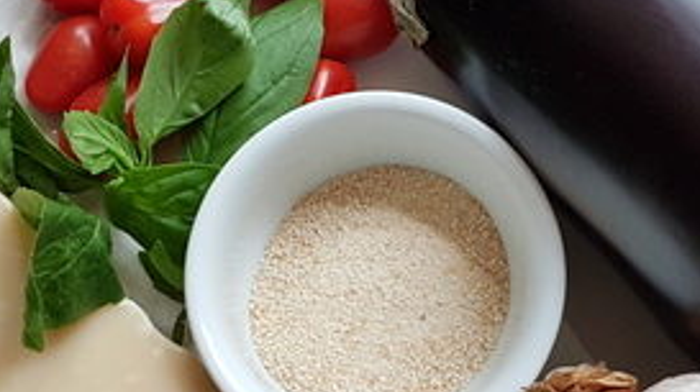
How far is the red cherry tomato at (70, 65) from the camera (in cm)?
31.2
